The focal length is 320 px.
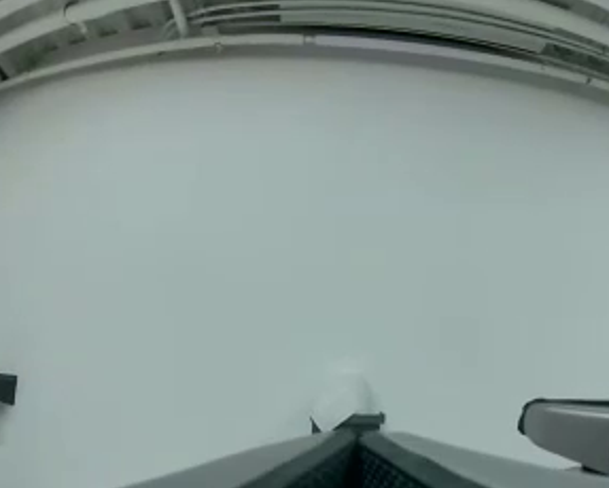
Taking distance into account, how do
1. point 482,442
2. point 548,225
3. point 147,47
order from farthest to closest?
1. point 147,47
2. point 548,225
3. point 482,442

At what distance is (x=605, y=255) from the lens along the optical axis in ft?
2.73

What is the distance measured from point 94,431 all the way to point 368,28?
71.34 inches

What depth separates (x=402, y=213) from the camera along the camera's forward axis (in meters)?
0.96

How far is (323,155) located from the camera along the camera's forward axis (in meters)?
1.09

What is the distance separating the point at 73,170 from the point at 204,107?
60.1cm

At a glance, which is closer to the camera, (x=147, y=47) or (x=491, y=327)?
(x=491, y=327)

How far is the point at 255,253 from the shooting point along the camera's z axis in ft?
3.12

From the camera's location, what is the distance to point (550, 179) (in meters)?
0.98

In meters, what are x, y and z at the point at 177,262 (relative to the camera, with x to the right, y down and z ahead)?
(-0.391, 0.050, 0.970)

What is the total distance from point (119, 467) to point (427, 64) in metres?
1.85

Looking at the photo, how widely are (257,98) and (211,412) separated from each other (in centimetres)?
112.1

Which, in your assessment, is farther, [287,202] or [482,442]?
[287,202]

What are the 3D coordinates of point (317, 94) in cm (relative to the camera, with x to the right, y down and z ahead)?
(3.9, -59.2, 122.7)

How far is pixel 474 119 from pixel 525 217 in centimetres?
45.4

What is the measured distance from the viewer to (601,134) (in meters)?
1.07

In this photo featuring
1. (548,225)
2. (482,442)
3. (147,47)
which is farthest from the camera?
(147,47)

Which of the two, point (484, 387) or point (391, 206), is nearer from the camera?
point (484, 387)

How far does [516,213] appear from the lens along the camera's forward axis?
3.045 feet

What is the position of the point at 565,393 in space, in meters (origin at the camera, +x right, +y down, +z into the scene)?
(0.743, 0.421, 0.670)

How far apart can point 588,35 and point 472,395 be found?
1.54 meters

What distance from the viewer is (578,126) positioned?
1092 millimetres

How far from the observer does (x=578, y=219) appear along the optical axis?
0.90 meters
